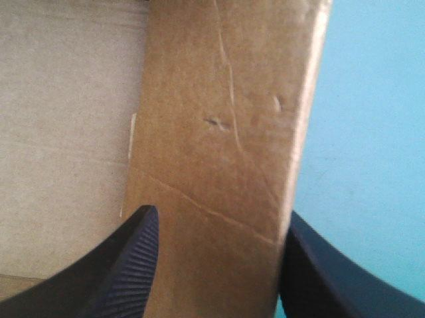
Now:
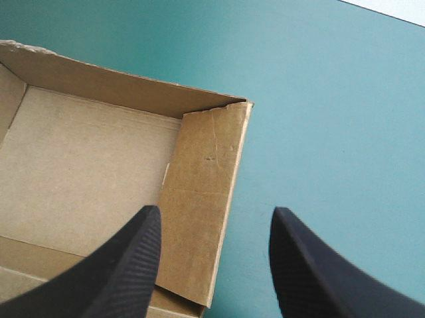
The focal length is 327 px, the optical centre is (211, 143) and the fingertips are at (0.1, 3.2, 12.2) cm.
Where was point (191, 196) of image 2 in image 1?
[183, 207]
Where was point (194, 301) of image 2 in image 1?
out of view
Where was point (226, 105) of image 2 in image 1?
out of view
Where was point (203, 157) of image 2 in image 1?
[201, 115]
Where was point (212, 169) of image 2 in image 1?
[226, 155]
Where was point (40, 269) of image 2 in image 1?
out of view
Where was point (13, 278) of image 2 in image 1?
out of view
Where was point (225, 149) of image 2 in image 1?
[257, 103]
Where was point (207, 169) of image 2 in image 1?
[213, 151]
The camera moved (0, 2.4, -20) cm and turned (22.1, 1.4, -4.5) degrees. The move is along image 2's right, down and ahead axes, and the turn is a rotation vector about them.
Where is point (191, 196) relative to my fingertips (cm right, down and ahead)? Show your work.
In image 1: (183, 207)
Lens distortion: small
Corrected for the turn = (183, 207) rotated by (-22.1, -1.4, 4.5) degrees = (158, 354)
Disparity in y = 354 − 196 = 158 px
Pixels from centre = 354 − 143 = 211 px
Depth = (focal length × move down − pixels from centre × move ahead) / disparity = (327 × 2.4 − 211 × (-20)) / 158 = (784.8 − (-4220)) / 158 = 5004.8 / 158 = 31.7 cm
Right of the camera = (x − centre x) × depth / focal length = (191 − 211) × 31.7 / 327 = -1.9 cm
Down from the camera = (y − centre y) × depth / focal length = (196 − 143) × 31.7 / 327 = 5.1 cm
From the fingertips = (right, down, depth) − fingertips = (-1.9, 5.1, 31.7) − (0.1, 3.2, 12.2) = (-2.0, 1.9, 19.5) cm
Between the fingers? no
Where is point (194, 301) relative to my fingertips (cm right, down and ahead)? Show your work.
In image 1: out of view, so can't triangulate
Estimated depth ≈ 27.0 cm
Right of the camera = (x − centre x) × depth / focal length = (194 − 211) × 27.0 / 327 = -1.4 cm
Down from the camera = (y − centre y) × depth / focal length = (301 − 143) × 27.0 / 327 = 13.0 cm
From the fingertips = (right, down, depth) − fingertips = (-1.4, 13.0, 27.0) − (0.1, 3.2, 12.2) = (-1.5, 9.8, 14.8) cm
Between the fingers? no
